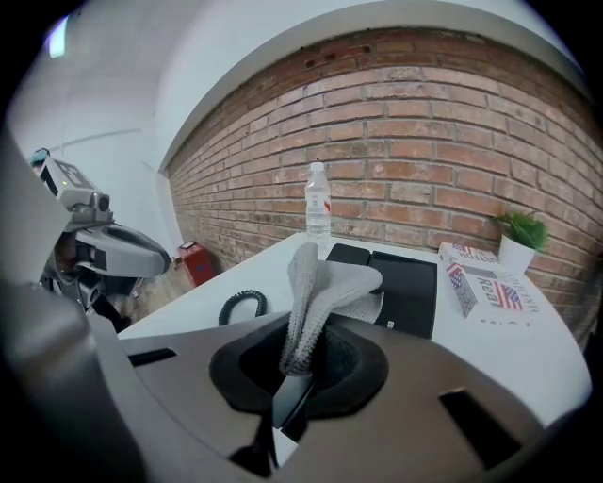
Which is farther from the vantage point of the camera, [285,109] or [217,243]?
[217,243]

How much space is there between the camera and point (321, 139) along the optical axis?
39.5 centimetres

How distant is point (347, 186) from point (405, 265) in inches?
13.50

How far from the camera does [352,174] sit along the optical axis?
0.388m

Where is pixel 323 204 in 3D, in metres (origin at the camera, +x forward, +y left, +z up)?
(0.334, -0.048, 0.088)

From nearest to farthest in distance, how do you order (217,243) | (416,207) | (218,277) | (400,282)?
(400,282) < (218,277) < (416,207) < (217,243)

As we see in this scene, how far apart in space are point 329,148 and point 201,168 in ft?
3.240

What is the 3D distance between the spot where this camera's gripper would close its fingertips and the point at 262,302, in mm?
123

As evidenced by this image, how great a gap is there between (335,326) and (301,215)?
483mm

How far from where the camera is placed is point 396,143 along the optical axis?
297mm

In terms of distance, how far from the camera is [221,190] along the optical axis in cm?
77.5

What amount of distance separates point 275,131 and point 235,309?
0.593 m

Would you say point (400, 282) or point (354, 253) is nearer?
point (400, 282)

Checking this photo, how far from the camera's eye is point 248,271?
0.314 metres

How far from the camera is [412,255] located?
33.5 cm

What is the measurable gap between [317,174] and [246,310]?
323mm

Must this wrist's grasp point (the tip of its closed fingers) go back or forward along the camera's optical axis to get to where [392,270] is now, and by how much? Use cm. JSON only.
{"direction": "forward", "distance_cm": 2.3}

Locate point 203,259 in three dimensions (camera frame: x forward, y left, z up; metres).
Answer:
(1.018, 0.808, -0.152)

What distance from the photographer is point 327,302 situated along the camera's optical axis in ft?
0.284

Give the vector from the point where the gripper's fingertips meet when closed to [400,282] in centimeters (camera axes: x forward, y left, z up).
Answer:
(1.2, -10.0, 1.4)

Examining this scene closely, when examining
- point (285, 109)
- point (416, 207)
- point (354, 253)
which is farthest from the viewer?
point (285, 109)

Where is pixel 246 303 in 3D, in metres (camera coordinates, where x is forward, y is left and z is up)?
(0.218, 0.095, -0.104)

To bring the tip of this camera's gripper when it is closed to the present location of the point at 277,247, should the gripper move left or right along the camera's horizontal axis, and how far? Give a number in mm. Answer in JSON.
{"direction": "left", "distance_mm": 73}

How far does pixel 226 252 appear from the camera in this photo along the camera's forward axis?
1.001 meters

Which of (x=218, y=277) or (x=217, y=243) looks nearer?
(x=218, y=277)

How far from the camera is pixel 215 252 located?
1.145 m

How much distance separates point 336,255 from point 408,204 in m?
0.321
